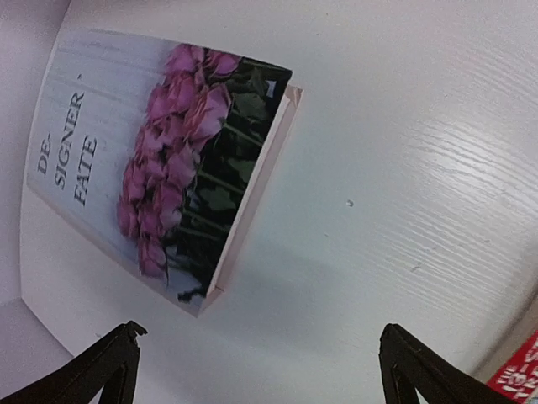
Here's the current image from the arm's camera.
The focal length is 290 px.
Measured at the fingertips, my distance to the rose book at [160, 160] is 12 cm.
